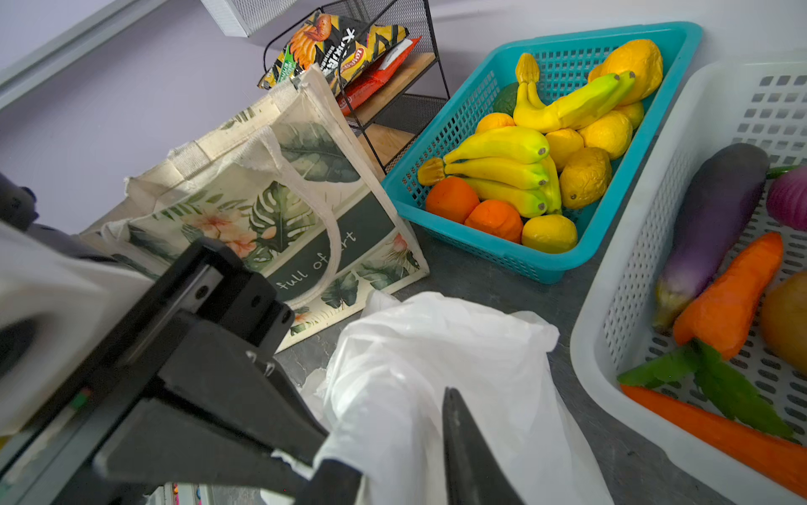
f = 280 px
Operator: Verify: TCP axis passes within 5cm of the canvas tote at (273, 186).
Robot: no
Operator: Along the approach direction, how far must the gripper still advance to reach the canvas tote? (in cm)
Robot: 19.1cm
